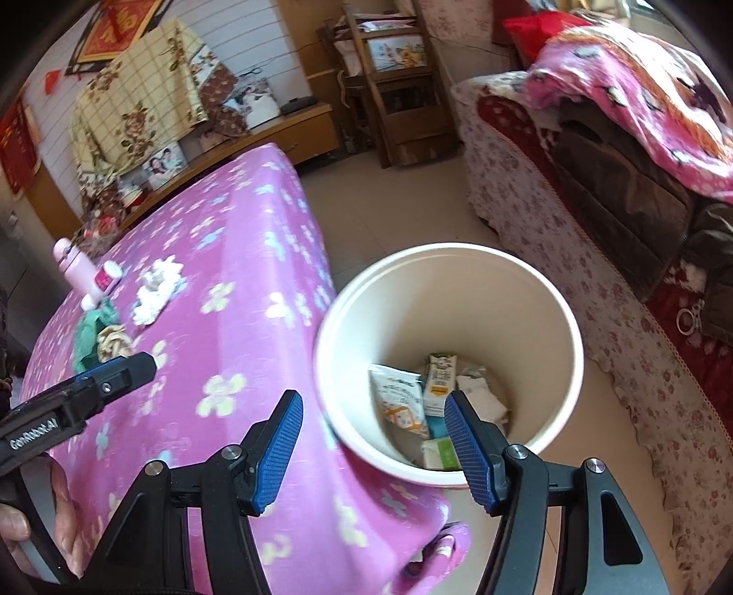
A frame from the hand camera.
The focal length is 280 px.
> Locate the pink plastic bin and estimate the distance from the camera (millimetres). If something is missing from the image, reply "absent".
absent
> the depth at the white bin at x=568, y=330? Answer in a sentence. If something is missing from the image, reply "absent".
In this image, the depth of the white bin at x=568, y=330 is roughly 226 mm.
